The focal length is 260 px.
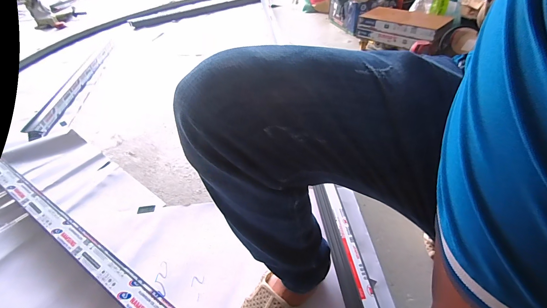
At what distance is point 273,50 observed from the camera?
0.275 metres

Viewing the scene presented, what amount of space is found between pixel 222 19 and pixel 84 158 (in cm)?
185.9

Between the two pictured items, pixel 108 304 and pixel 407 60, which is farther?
pixel 108 304

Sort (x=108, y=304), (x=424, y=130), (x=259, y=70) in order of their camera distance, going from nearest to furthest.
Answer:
(x=259, y=70) → (x=424, y=130) → (x=108, y=304)

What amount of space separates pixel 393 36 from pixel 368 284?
4.141ft

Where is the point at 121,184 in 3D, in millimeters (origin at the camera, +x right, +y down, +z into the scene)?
(-519, 103, 897)

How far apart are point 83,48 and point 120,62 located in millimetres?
461

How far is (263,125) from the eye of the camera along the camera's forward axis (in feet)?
0.846

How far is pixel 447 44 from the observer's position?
1380mm

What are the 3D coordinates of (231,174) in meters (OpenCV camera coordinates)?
(-0.046, 0.023, 0.285)

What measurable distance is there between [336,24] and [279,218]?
189.3 centimetres

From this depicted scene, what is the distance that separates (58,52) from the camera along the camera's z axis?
1.889 m

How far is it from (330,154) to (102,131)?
119.1 cm

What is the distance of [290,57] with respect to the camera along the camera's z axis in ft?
0.889

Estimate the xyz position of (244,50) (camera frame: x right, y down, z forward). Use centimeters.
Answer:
(-3.0, -10.5, 26.8)

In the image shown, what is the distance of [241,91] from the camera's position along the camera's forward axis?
24.5 cm

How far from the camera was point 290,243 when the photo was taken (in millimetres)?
409

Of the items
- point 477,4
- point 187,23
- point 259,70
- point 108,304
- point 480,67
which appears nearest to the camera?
point 480,67

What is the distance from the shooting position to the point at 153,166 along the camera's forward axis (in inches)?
37.94

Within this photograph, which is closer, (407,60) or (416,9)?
(407,60)

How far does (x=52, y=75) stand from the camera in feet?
6.039

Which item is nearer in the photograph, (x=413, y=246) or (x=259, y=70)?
(x=259, y=70)

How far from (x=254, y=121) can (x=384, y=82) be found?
15.9 centimetres
